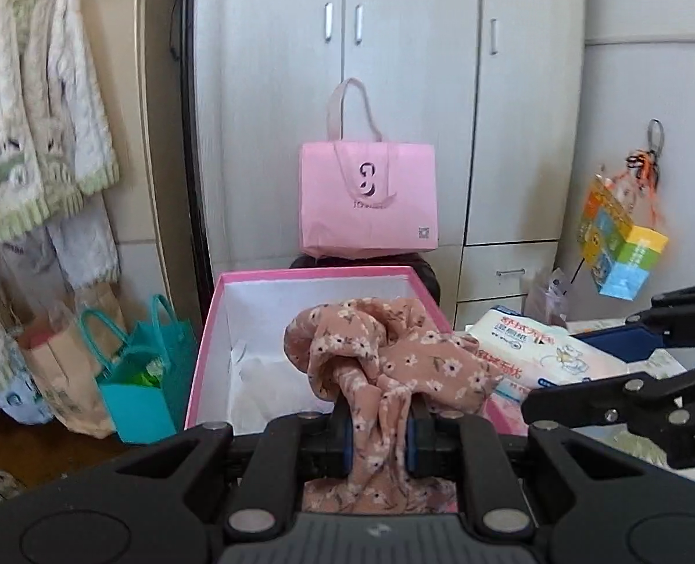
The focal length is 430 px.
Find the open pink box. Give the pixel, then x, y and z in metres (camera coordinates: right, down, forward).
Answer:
[209,331], at (-0.118, 0.041, 0.357)

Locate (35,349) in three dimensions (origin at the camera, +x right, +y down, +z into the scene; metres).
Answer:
(-0.747, 0.152, 0.827)

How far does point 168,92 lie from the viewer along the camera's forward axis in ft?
3.617

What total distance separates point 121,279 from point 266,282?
0.963 meters

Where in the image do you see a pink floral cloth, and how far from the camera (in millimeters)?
(383, 354), 139 millimeters

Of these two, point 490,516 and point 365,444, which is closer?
point 490,516

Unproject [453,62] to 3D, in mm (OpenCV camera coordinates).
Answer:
(259, -558, 975)

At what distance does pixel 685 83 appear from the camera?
2.180ft

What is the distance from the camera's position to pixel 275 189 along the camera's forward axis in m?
1.051

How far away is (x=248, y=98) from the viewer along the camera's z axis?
0.943 m

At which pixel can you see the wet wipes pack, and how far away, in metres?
(540, 354), 0.162 metres

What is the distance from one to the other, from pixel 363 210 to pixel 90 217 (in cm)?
73.5

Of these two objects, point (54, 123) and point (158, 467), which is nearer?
point (158, 467)

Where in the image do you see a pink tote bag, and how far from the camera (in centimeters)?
[369,197], 97.9 centimeters

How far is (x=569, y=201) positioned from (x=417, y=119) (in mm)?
558

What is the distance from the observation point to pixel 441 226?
46.20 inches

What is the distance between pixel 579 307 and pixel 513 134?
21.89 inches

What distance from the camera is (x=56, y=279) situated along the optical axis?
112.4 centimetres

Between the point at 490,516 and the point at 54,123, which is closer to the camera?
the point at 490,516

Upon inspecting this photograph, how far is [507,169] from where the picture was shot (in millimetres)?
1127

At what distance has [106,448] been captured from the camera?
1082 millimetres
